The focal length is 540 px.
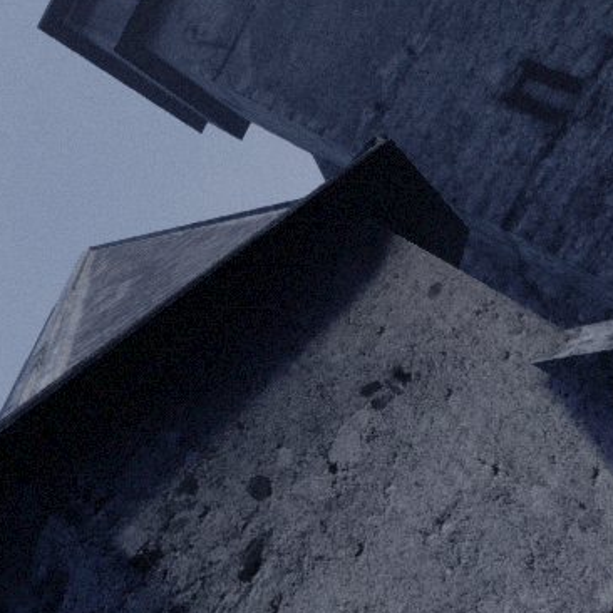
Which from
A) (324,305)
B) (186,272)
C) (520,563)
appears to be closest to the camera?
(520,563)

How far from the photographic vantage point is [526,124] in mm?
6476

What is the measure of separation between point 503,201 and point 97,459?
17.4 feet

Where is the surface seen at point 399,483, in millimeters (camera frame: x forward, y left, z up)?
(3432, -612, -1140)

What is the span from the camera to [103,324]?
5.03 metres

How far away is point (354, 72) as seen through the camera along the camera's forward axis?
25.3 ft

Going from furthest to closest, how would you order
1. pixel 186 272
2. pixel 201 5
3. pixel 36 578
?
1. pixel 201 5
2. pixel 186 272
3. pixel 36 578

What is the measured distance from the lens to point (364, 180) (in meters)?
4.81

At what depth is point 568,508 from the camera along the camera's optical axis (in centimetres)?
325

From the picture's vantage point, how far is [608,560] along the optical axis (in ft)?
10.0

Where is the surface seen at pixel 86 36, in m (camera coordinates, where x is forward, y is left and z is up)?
(9.80, 3.80, 4.74)

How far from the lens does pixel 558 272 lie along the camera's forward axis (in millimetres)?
7391

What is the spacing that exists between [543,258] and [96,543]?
611 centimetres

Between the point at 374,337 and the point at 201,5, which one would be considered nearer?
the point at 374,337

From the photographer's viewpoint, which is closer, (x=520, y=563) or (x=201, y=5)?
(x=520, y=563)

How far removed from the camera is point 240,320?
4.31 meters

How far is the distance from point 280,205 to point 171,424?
2.62 m

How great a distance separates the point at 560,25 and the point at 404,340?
16.6 feet

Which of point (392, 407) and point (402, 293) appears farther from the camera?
point (402, 293)

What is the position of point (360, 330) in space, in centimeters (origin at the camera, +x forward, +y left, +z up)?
(418, -44, -19)

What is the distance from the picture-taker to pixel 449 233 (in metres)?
7.30

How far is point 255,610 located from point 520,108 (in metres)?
6.24

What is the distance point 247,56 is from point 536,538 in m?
8.04
